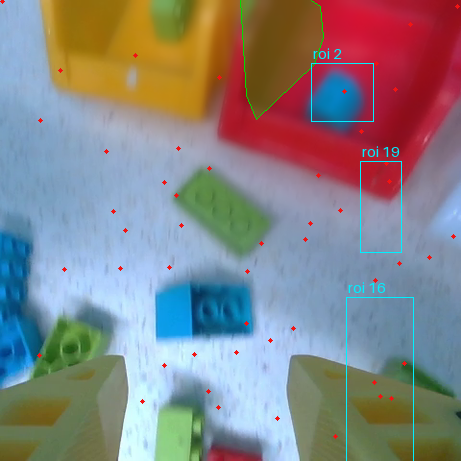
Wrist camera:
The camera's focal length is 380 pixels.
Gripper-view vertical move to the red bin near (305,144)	up
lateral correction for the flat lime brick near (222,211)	right
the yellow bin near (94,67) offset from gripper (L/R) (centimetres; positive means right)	-7.8
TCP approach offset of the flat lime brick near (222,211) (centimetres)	17.1
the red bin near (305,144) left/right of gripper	right
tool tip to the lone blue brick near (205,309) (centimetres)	13.2
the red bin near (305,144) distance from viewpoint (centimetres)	23.4
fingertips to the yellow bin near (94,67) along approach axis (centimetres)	22.1
